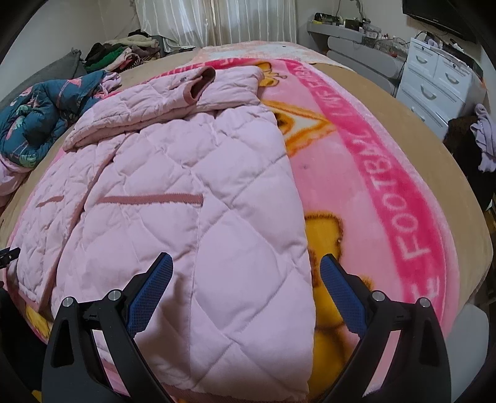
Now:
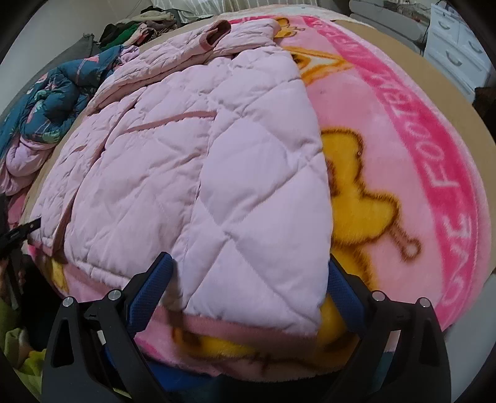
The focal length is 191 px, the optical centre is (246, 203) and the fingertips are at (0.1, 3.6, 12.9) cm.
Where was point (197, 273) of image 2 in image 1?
[204, 366]
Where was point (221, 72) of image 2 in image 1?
[205, 140]
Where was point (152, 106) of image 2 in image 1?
[133, 169]
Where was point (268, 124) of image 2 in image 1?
[257, 224]
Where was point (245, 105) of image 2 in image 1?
[233, 196]
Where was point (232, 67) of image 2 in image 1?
[216, 131]
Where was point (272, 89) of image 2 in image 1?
[260, 176]
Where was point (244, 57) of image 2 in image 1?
[228, 119]
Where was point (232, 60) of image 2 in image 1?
[216, 120]
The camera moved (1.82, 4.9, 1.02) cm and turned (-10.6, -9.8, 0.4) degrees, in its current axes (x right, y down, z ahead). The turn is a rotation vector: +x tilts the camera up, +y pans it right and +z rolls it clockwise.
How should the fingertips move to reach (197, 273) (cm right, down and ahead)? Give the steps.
Same point in image 1: (204, 366)
Lens distortion: too large to triangulate
Estimated depth ≈ 9.6 cm
Right of the camera ≈ -2.7 cm
Down from the camera ≈ 3.8 cm
From the fingertips = (right, down, depth) - fingertips = (-2.7, 3.8, 9.6) - (0.1, 3.6, 12.9) = (-2.8, 0.2, -3.3) cm
Between the fingers? maybe
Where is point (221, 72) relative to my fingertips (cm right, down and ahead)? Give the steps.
Same point in image 1: (205, 140)
Lens distortion: too large to triangulate
Estimated depth ≈ 20.5 cm
Right of the camera ≈ -3.3 cm
Down from the camera ≈ -17.2 cm
From the fingertips = (right, down, depth) - fingertips = (-3.3, -17.2, 20.5) - (0.1, 3.6, 12.9) = (-3.4, -20.8, 7.6) cm
Between the fingers? no
